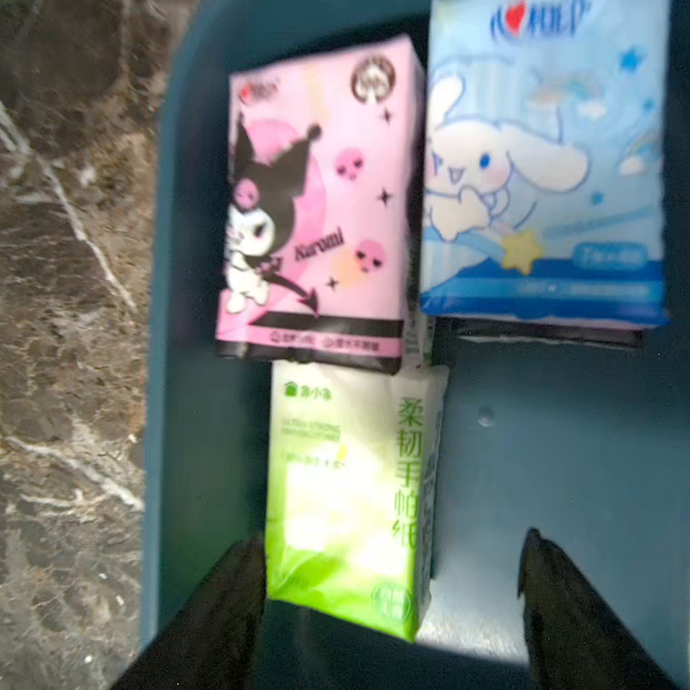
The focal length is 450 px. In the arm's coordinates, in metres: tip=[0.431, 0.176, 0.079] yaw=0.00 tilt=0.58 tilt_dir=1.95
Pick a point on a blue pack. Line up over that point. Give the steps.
Blue pack: pixel (541, 155)
Where the gripper would land: (419, 499)
Gap right in the image ~ 0.033 m
Gap up in the image ~ 0.081 m
Image right, in the arm's axes = (cos(yaw), sin(yaw)) = (cos(0.00), sin(0.00)) = (1.000, 0.000)
Image up, in the arm's axes = (-sin(yaw), cos(yaw)) = (0.000, 1.000)
Move = gap right * image right + gap up * image up = 0.033 * (1.000, 0.000) + 0.081 * (0.000, 1.000) = (0.033, 0.081) m
New position = tip + move = (0.431, 0.176) + (0.033, 0.081) = (0.464, 0.257) m
Length of the move = sqrt(0.033**2 + 0.081**2) = 0.087 m
Already lined up (within 0.02 m)? 0.087 >= 0.02, so no
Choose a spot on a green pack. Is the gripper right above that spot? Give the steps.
Green pack: pixel (349, 486)
Where the gripper would land: (419, 499)
Gap right in the image ~ -0.021 m
Gap up in the image ~ 0.001 m
Image right, in the arm's axes = (cos(yaw), sin(yaw)) = (cos(0.00), sin(0.00)) = (1.000, 0.000)
Image up, in the arm's axes = (-sin(yaw), cos(yaw)) = (0.000, 1.000)
Move = gap right * image right + gap up * image up = -0.021 * (1.000, 0.000) + 0.001 * (0.000, 1.000) = (-0.021, 0.001) m
New position = tip + move = (0.431, 0.176) + (-0.021, 0.001) = (0.410, 0.177) m
Length of the move = sqrt((-0.021)**2 + 0.001**2) = 0.021 m
Lined up (within 0.02 m)? 0.021 >= 0.02, so no
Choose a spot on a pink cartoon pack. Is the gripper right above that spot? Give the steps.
Pink cartoon pack: pixel (315, 204)
Where the gripper would land: (419, 499)
Gap right in the image ~ -0.020 m
Gap up in the image ~ 0.074 m
Image right, in the arm's axes = (cos(yaw), sin(yaw)) = (cos(0.00), sin(0.00)) = (1.000, 0.000)
Image up, in the arm's axes = (-sin(yaw), cos(yaw)) = (0.000, 1.000)
Move = gap right * image right + gap up * image up = -0.020 * (1.000, 0.000) + 0.074 * (0.000, 1.000) = (-0.020, 0.074) m
New position = tip + move = (0.431, 0.176) + (-0.020, 0.074) = (0.411, 0.250) m
Length of the move = sqrt((-0.020)**2 + 0.074**2) = 0.077 m
Lined up (within 0.02 m)? 0.077 >= 0.02, so no
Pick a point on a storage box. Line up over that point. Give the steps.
Storage box: pixel (583, 479)
Where the gripper would land: (419, 499)
Gap right in the image ~ 0.050 m
Gap up in the image ~ 0.000 m
Image right, in the arm's axes = (cos(yaw), sin(yaw)) = (cos(0.00), sin(0.00)) = (1.000, 0.000)
Image up, in the arm's axes = (-sin(yaw), cos(yaw)) = (0.000, 1.000)
Move = gap right * image right + gap up * image up = 0.050 * (1.000, 0.000) + 0.000 * (0.000, 1.000) = (0.050, 0.000) m
New position = tip + move = (0.431, 0.176) + (0.050, 0.000) = (0.481, 0.176) m
Length of the move = sqrt(0.050**2 + 0.000**2) = 0.050 m
Already lined up (within 0.02 m)? 0.050 >= 0.02, so no
